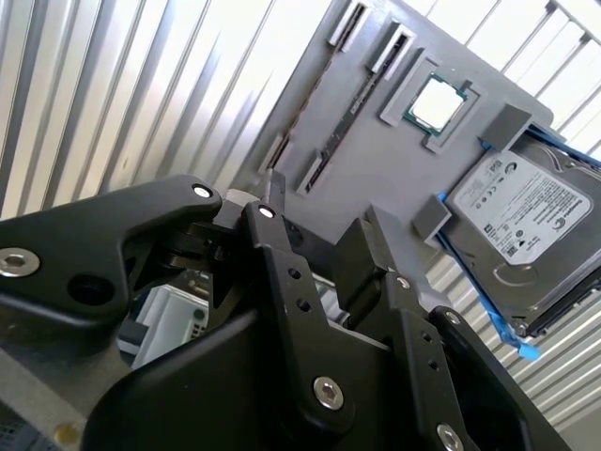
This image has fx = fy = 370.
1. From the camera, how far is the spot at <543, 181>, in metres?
0.248 metres.
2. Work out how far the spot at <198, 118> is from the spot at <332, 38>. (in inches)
4.9 inches.
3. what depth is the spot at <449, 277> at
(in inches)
15.5 inches.
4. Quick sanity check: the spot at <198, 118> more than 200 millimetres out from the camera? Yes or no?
Yes.
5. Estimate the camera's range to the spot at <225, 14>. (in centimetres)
27.0 centimetres.
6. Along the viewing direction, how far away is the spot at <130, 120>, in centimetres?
30.6 centimetres.
